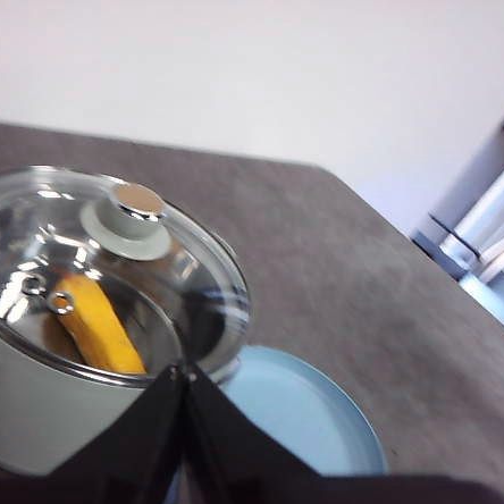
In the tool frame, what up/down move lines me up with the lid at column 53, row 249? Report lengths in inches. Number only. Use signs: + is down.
2.7
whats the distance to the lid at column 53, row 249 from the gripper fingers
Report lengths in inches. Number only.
13.7
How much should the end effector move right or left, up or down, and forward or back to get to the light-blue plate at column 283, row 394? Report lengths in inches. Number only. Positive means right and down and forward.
[4.2, 9.5, 13.9]
